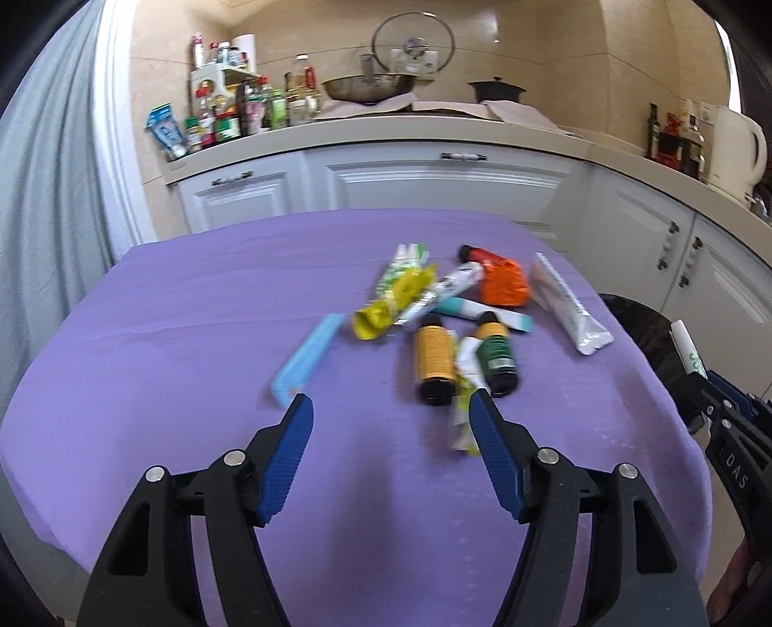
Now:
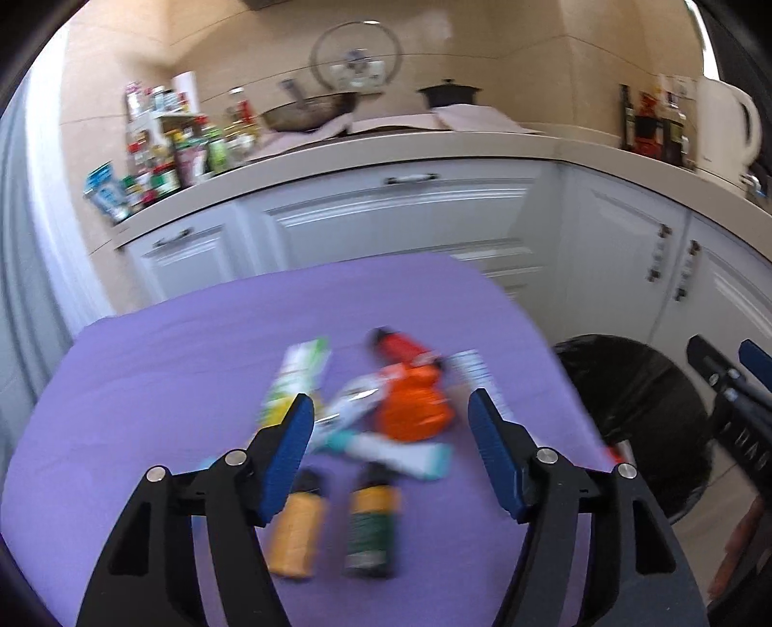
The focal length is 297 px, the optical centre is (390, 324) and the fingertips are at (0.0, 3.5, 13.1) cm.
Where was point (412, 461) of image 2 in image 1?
[508, 319]
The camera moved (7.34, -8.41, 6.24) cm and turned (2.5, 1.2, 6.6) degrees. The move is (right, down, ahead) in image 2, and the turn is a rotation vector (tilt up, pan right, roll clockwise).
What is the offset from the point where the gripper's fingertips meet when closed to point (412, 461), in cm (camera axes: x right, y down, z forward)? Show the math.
Match in image 1: (508, 319)
Lens distortion: too large to triangulate
Estimated depth ≈ 16.4 cm
Right of the camera ≈ 1.3 cm
Down from the camera ≈ 8.2 cm
From the fingertips = (right, down, depth) − fingertips = (1.3, 8.2, 16.4) − (0.0, 3.5, 13.1) = (1.3, 4.7, 3.3) cm
Would the fingertips close on that exact spot? no
